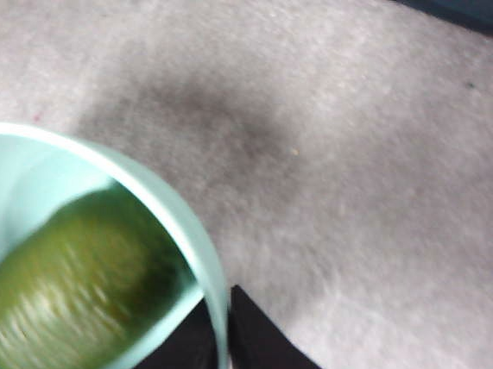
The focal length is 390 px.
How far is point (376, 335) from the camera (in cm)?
14.1
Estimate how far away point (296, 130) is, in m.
0.136
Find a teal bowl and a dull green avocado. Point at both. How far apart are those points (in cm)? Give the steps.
Teal bowl: at (10, 174), depth: about 13.0 cm
Dull green avocado: at (79, 290), depth: about 10.3 cm
Gap in the image plane: about 4.7 cm
Depth gap = 13.0 - 10.3 = 2.7 cm
Total distance = sqrt(gap in the image plane^2 + depth gap^2) = sqrt(4.7^2 + 2.7^2) = 5.4 cm
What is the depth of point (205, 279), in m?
0.091
